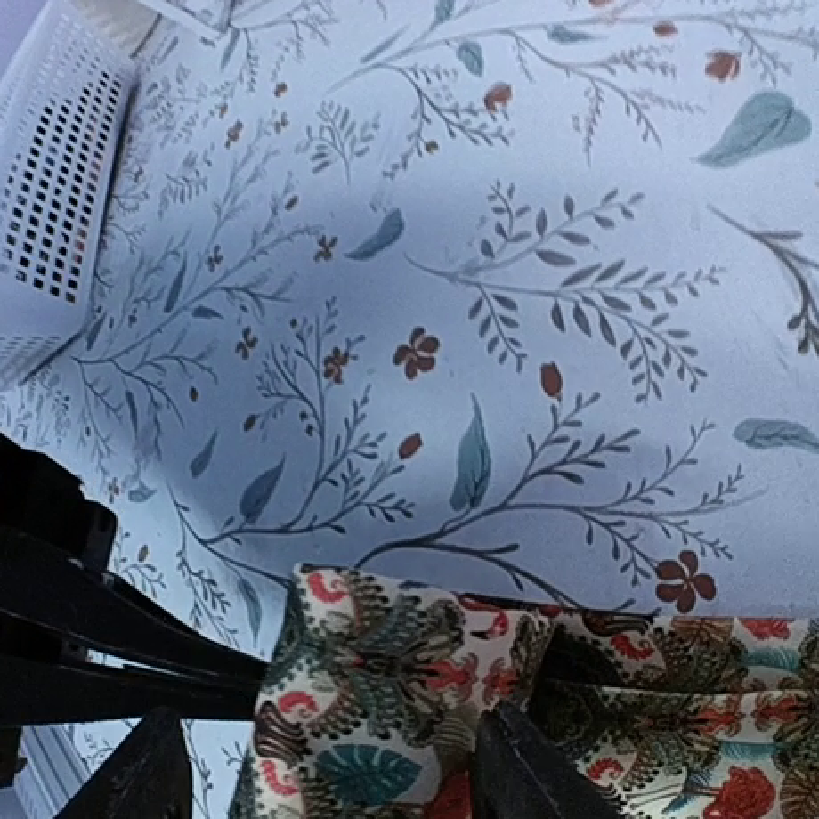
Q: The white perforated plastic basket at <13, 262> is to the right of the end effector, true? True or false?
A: False
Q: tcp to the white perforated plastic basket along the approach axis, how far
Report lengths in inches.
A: 11.6 in
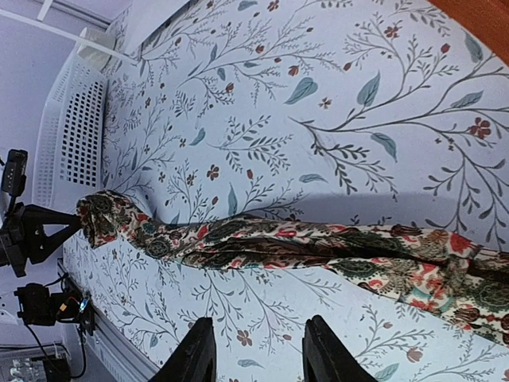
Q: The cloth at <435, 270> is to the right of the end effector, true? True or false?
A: True
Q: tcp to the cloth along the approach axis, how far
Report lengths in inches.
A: 1.5 in
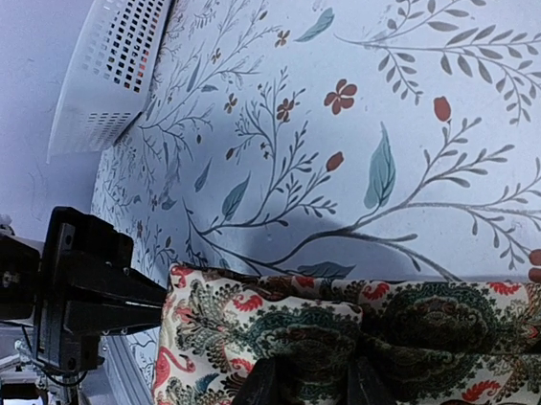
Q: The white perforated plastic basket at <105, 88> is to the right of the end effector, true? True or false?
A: False
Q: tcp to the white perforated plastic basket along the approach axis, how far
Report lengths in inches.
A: 9.8 in
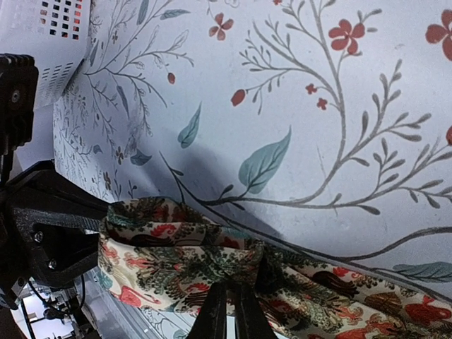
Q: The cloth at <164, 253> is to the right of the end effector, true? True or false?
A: False
